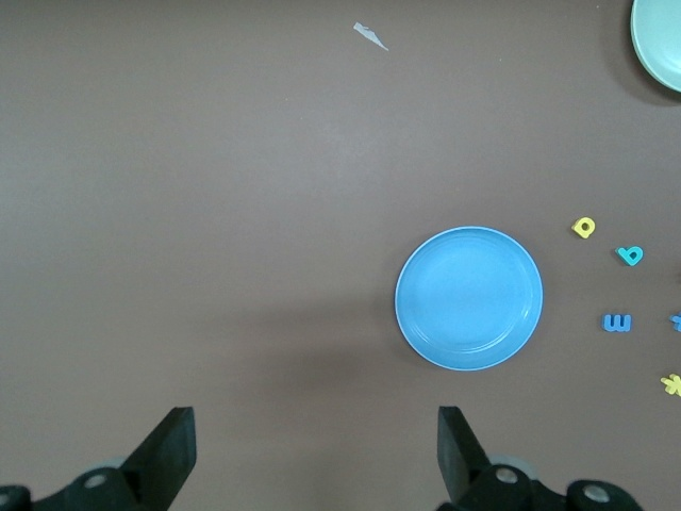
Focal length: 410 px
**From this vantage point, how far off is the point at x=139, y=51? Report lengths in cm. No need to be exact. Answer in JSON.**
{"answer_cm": 54}

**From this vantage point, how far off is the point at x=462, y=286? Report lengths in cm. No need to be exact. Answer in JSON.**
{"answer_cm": 57}

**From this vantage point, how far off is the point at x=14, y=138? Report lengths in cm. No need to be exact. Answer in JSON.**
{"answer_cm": 55}

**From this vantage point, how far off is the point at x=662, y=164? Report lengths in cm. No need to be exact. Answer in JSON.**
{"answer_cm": 55}

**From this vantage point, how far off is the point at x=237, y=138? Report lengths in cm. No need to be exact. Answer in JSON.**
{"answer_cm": 55}

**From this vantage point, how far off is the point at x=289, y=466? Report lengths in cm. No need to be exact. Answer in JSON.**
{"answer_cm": 60}

